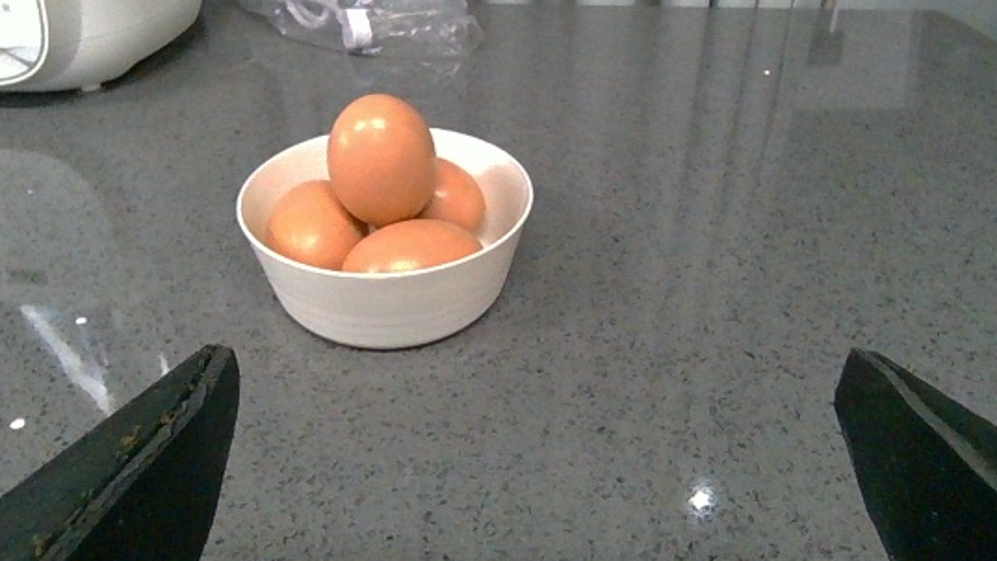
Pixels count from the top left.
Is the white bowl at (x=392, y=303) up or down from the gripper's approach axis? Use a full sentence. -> To aim directly at the white bowl at (x=392, y=303), the end effector must shift, in its own frame, down.
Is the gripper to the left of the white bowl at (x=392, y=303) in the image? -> No
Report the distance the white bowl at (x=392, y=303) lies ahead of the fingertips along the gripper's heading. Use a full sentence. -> The white bowl at (x=392, y=303) lies ahead of the gripper tips, along the gripper axis, by 131 millimeters.
